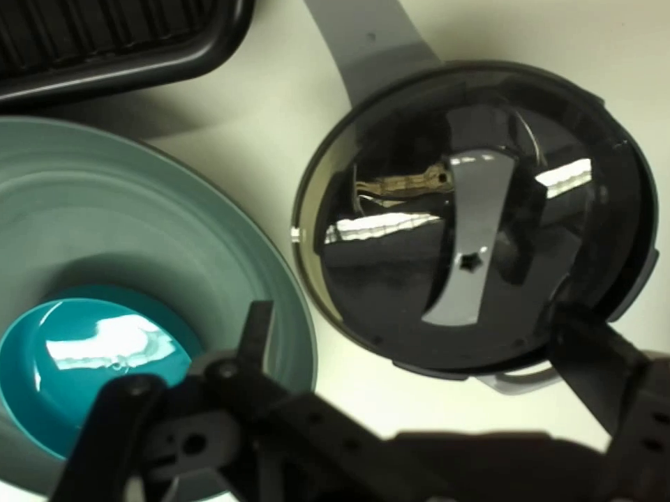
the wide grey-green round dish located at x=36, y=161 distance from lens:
239 millimeters
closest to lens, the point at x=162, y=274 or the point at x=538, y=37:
the point at x=538, y=37
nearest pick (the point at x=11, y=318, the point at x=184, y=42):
the point at x=184, y=42
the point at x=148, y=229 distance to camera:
265 millimeters
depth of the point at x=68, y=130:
212 millimeters
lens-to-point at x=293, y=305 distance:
258 millimeters
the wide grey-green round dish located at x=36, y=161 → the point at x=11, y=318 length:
111 millimeters
